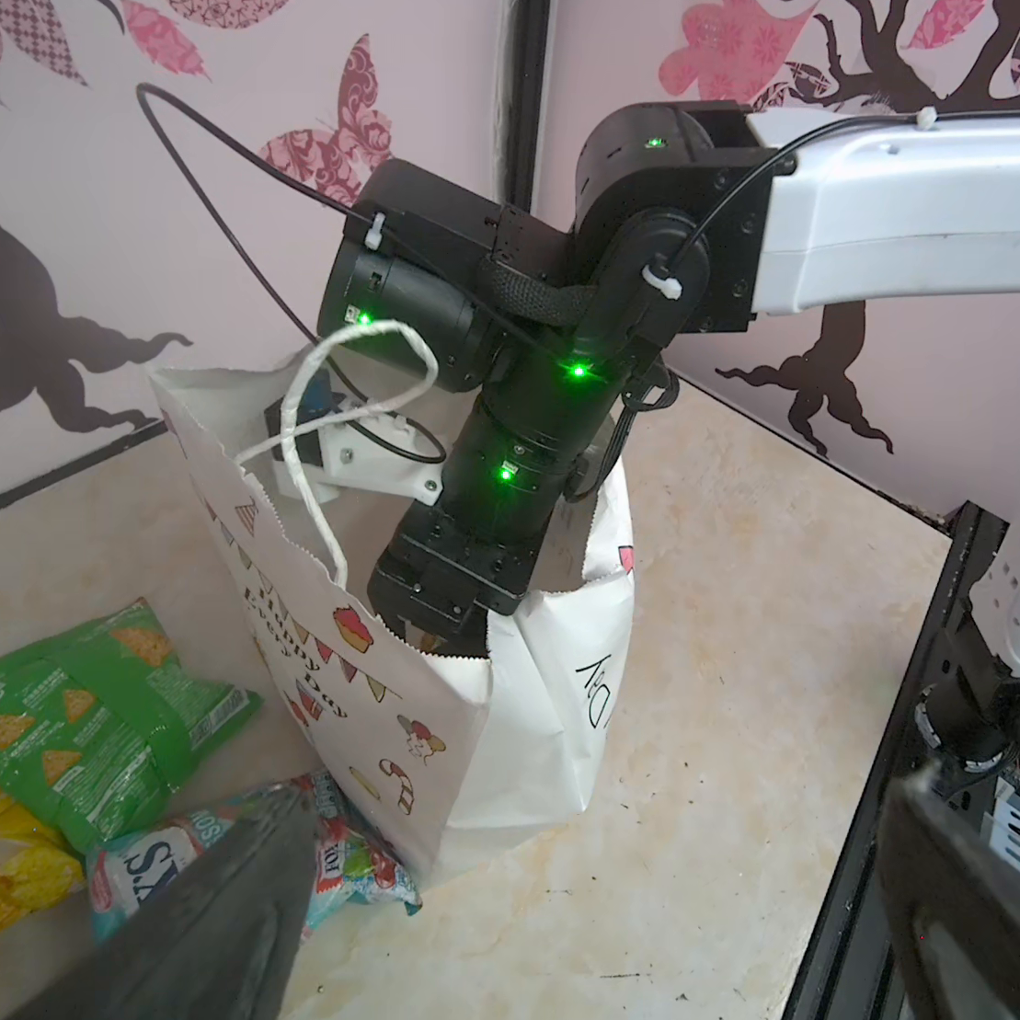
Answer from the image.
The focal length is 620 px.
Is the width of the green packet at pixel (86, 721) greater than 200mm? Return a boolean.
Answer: False
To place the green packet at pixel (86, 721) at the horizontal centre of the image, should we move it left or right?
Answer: Right.
